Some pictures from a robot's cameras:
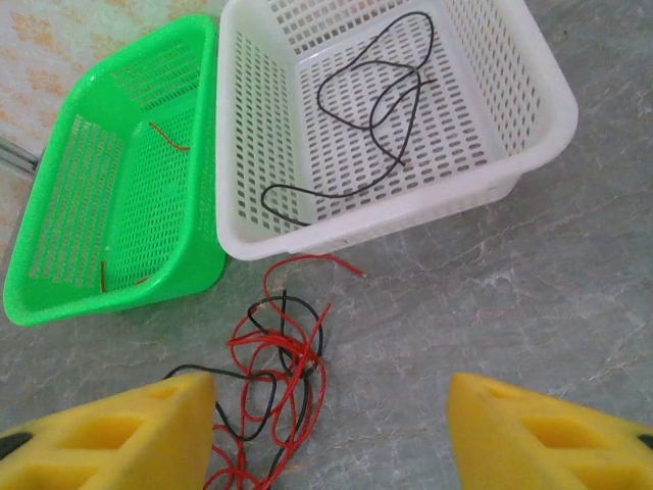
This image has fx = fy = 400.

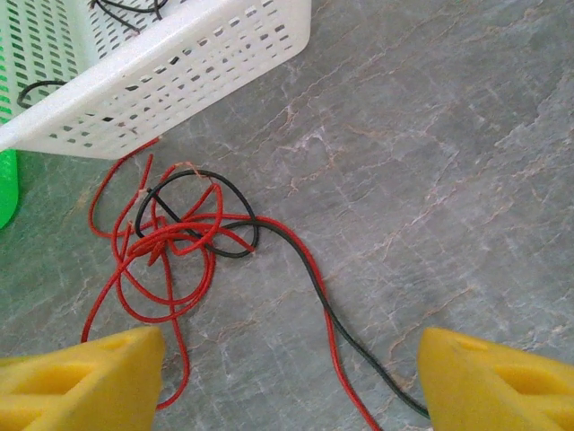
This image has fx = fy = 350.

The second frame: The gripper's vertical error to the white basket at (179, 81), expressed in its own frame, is 0.05 metres up.
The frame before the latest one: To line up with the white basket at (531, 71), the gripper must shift right.
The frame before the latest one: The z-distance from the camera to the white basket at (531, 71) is 0.26 metres.
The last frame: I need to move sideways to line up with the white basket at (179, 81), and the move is 0.07 metres to the left.
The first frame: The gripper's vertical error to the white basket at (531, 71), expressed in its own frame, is 0.06 metres up.
